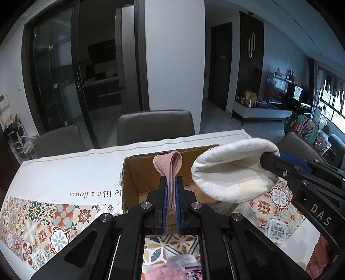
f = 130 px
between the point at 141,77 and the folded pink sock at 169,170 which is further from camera The point at 141,77.
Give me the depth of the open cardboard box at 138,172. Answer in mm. About 312 mm.
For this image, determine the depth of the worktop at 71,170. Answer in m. About 0.438 m.
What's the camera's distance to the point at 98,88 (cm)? About 260.0 cm.
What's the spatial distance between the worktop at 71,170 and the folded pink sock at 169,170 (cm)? About 53.3 cm.
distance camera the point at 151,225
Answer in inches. About 2.6 in.
